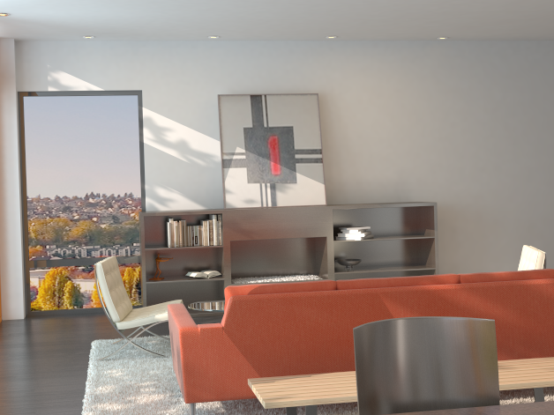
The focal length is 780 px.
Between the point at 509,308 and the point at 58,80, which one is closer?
the point at 509,308

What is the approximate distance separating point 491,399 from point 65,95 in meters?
7.32

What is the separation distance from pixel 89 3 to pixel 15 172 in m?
2.43

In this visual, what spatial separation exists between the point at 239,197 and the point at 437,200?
256 centimetres

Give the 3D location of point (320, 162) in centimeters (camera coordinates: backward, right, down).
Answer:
(-920, 51, -53)

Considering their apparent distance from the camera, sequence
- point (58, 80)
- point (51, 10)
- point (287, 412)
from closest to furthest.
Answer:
1. point (287, 412)
2. point (51, 10)
3. point (58, 80)

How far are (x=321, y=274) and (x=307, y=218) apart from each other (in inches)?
25.5

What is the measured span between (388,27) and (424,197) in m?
2.20

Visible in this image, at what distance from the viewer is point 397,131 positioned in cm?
969

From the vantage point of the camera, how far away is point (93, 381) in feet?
18.5

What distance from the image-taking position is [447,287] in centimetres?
465

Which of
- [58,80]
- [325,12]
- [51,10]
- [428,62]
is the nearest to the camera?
[51,10]

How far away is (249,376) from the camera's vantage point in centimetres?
451

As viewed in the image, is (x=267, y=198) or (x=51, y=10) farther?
(x=267, y=198)

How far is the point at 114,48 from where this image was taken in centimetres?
896

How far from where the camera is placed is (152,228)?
8937 mm

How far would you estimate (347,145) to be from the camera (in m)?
9.56

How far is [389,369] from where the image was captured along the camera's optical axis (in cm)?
258

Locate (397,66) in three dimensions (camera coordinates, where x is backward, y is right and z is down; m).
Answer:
(-9.67, 1.48, -1.73)

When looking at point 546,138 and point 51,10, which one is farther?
point 546,138

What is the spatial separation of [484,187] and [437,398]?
767 centimetres

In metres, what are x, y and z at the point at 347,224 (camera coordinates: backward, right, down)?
(-9.42, 0.84, 0.20)

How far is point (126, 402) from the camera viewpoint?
200 inches
